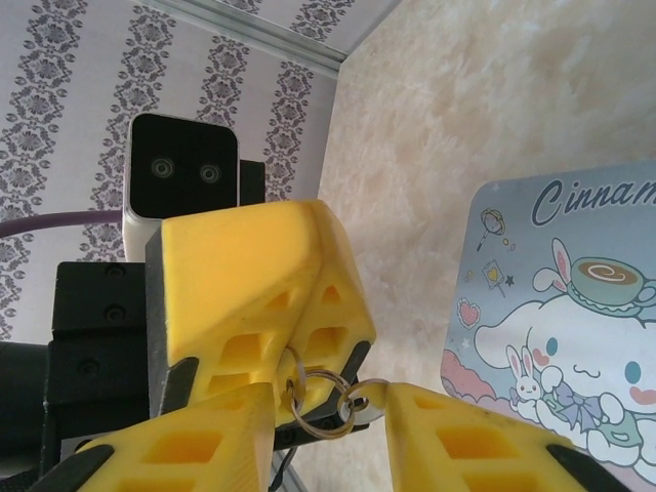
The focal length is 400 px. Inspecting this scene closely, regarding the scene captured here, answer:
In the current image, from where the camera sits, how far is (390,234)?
48.2 cm

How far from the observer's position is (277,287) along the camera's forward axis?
0.079m

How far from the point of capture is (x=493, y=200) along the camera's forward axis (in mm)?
232

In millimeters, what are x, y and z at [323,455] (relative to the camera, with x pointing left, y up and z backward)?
(6, -273, -534)

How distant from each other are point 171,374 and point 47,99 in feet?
2.443

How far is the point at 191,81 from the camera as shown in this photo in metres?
0.723

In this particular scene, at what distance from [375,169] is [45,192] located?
0.523 meters

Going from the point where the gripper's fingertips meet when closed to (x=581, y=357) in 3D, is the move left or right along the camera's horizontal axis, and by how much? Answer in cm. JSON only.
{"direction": "right", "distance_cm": 10.7}

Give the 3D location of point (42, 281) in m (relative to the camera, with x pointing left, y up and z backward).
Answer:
(0.455, -0.049, -0.635)

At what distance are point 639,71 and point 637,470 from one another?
0.748 ft

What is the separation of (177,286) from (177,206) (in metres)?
0.079

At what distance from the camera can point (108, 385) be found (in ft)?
0.396

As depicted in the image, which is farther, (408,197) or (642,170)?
(408,197)

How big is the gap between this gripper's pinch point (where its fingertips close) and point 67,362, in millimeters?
83

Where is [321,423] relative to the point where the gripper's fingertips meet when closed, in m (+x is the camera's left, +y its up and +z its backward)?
(0.003, -0.024, -0.043)

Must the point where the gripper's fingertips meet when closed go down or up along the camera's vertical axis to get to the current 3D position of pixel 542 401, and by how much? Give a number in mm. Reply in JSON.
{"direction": "down", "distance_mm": 34}

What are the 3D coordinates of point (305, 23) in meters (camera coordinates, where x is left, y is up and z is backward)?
(0.041, 0.414, -0.729)

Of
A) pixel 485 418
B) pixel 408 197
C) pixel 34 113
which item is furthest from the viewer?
pixel 34 113

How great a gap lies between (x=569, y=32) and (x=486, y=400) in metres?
0.273

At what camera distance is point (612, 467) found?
152 mm

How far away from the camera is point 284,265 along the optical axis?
7.9 cm

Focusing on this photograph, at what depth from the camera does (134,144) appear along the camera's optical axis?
5.87 inches

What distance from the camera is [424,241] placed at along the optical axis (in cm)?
41.6

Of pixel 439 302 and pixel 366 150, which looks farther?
pixel 366 150

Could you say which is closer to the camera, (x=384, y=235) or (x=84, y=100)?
(x=384, y=235)

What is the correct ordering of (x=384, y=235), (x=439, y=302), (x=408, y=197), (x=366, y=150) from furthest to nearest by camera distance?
1. (x=366, y=150)
2. (x=384, y=235)
3. (x=408, y=197)
4. (x=439, y=302)

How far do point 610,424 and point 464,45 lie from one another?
0.382m
